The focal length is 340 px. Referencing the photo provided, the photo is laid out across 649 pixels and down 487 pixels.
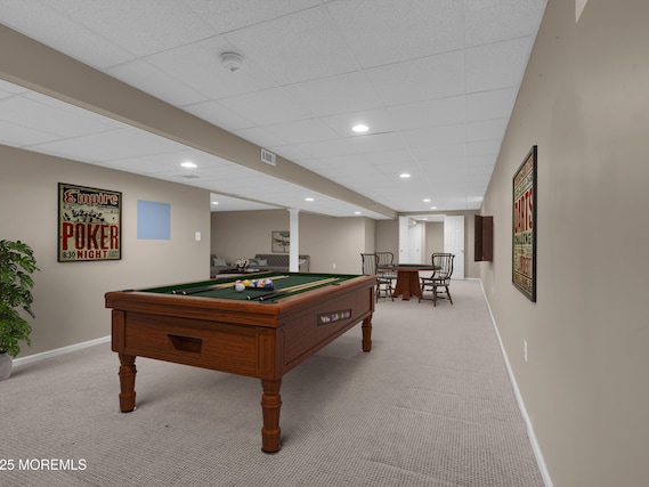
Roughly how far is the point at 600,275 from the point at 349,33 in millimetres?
1700

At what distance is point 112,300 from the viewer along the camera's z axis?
7.93 feet

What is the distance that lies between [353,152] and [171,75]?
2349 mm

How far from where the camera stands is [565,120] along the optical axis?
4.41ft

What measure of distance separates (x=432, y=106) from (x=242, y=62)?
5.25 ft

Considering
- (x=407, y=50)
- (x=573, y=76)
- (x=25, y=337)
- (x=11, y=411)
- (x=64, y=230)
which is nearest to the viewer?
(x=573, y=76)

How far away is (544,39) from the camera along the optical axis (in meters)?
1.71

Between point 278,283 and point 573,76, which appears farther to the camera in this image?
point 278,283

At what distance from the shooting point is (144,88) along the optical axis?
264 cm

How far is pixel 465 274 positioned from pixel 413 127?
890 cm

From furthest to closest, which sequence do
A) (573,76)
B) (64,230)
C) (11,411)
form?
(64,230)
(11,411)
(573,76)

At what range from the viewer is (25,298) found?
319 cm

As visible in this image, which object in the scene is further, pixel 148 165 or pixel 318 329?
pixel 148 165

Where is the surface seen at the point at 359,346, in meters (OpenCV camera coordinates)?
(0.42, 1.19, 3.96)

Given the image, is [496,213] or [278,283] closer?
[278,283]

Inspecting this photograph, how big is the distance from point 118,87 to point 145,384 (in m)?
2.33

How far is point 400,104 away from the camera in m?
2.85

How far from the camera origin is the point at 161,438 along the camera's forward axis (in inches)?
82.5

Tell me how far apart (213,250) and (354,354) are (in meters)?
9.31

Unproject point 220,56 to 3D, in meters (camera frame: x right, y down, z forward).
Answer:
(-0.64, -1.16, 2.15)

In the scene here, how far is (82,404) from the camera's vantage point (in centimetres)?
257

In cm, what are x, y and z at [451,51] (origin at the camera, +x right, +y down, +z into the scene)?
(78, -117, 206)

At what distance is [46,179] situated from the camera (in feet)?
12.1
